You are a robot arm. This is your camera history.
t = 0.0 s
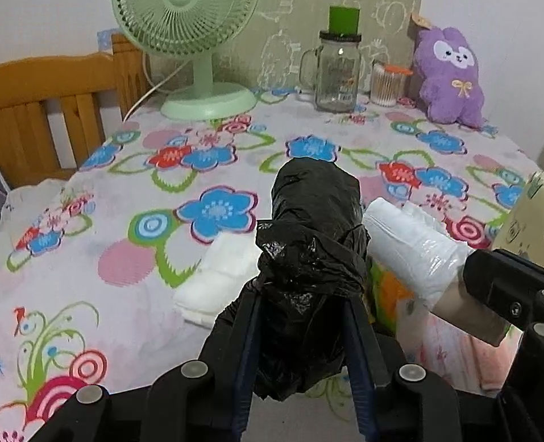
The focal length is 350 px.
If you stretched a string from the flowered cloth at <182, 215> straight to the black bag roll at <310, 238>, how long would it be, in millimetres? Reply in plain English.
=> My estimate is 249 mm.
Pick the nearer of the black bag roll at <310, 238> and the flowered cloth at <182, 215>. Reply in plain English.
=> The black bag roll is closest.
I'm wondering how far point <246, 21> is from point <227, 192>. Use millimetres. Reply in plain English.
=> Around 274 mm, point to point.
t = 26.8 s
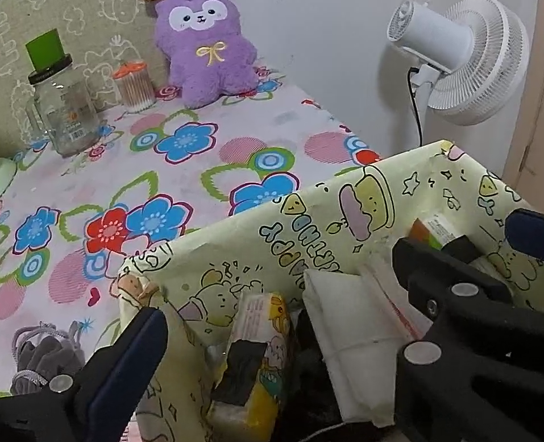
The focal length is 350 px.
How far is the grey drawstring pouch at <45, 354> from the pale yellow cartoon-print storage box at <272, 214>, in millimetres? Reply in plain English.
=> My estimate is 197 mm.
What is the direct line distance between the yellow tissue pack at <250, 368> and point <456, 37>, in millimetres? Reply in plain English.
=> It comes to 657 mm.
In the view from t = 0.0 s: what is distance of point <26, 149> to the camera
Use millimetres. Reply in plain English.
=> Maybe 748 mm.
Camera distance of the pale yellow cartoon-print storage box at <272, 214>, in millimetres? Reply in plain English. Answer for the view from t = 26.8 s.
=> The camera is 168 mm from the pale yellow cartoon-print storage box at <272, 214>.
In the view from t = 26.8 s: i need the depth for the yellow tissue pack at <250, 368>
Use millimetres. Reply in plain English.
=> About 147 mm from the camera.
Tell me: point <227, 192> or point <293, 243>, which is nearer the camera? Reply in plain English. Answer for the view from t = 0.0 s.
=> Point <293, 243>.
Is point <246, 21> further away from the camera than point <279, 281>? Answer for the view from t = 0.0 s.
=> Yes
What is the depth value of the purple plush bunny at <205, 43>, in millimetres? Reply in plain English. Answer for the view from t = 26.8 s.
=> The camera is 459 mm from the purple plush bunny at <205, 43>.
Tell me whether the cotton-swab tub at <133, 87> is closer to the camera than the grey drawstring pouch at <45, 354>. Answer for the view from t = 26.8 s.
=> No
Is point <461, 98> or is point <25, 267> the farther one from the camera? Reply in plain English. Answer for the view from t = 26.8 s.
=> Point <461, 98> is farther.
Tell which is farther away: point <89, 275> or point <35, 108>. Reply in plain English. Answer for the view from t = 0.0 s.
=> The farther one is point <35, 108>.
